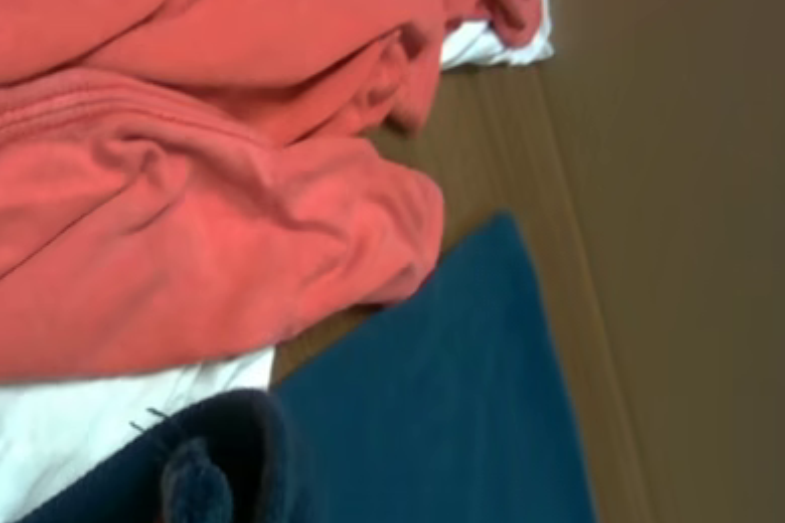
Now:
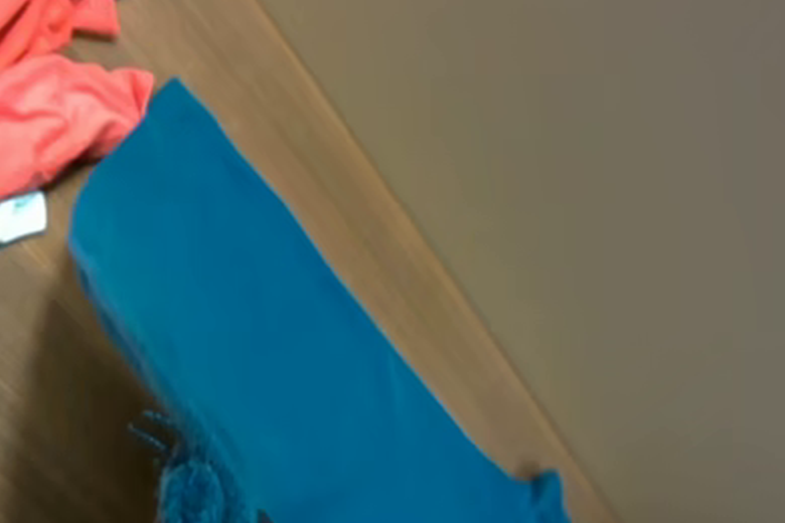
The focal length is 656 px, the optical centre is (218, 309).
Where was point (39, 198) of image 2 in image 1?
[268, 356]
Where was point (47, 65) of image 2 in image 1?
[351, 153]
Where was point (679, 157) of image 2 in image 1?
out of view
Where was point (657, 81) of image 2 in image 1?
out of view
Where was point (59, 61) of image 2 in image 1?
[366, 152]
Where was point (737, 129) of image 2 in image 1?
out of view
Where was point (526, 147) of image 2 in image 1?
out of view
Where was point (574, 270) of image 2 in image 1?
out of view
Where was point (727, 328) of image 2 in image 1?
out of view
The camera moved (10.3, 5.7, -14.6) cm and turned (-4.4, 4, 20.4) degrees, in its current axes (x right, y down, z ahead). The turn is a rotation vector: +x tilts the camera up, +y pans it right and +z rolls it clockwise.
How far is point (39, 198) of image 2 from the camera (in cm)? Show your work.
Match in image 1: (268, 356)
Lens distortion: small
With the camera's turn undone = (268, 356) rotated by (4.4, -4, -20.4) degrees = (227, 294)
Disparity in x = 227 - 39 = 188 px
Pixels from centre = 227 - 218 = 9 px
Depth = (focal length * move right - pixels from centre * move ahead) / disparity = (656 * 10.3 - 9 * (-14.6)) / 188 = (6756.8 - (-131.4)) / 188 = 6888.2 / 188 = 36.6 cm
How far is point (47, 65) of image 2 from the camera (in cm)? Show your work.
Match in image 1: (351, 153)
Lens distortion: small
With the camera's turn undone = (351, 153) rotated by (4.4, -4, -20.4) degrees = (235, 72)
Disparity in x = 235 - 47 = 188 px
Pixels from centre = 235 - 218 = 17 px
Depth = (focal length * move right - pixels from centre * move ahead) / disparity = (656 * 10.3 - 17 * (-14.6)) / 188 = (6756.8 - (-248.2)) / 188 = 7005 / 188 = 37.3 cm
